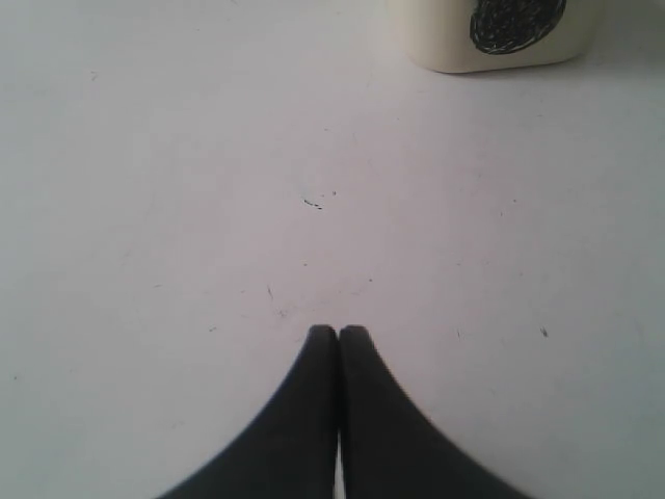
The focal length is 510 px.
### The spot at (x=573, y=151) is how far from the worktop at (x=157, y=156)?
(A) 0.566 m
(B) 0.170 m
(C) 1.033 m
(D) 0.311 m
D

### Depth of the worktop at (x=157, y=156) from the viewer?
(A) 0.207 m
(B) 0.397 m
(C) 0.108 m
B

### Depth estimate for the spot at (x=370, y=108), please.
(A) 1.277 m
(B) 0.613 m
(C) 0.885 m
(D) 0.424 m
D

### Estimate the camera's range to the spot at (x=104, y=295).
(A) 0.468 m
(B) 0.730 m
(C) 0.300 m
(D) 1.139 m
C

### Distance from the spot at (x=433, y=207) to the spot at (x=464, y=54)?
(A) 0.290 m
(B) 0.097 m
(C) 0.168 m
C

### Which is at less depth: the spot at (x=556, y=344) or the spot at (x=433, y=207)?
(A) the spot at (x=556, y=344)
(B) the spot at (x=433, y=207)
A

